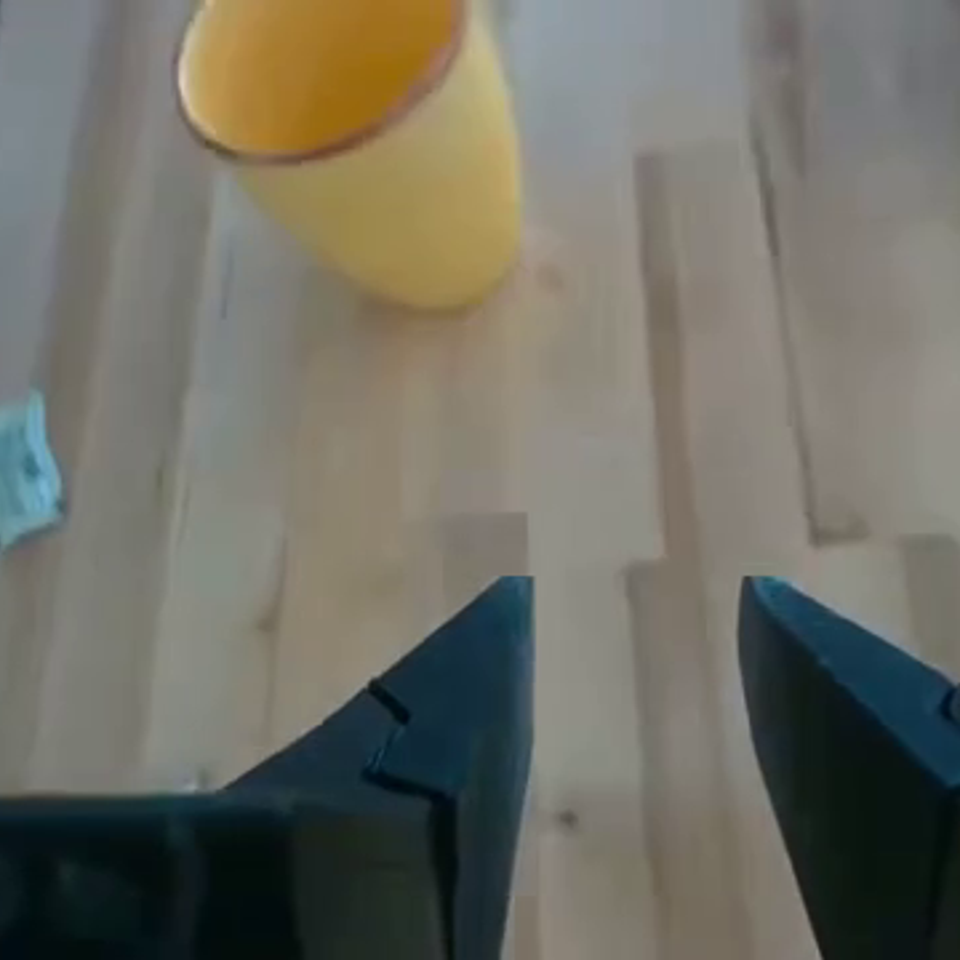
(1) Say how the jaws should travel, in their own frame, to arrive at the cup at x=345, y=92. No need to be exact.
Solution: Left by 8 cm; up by 7 cm; forward by 20 cm.
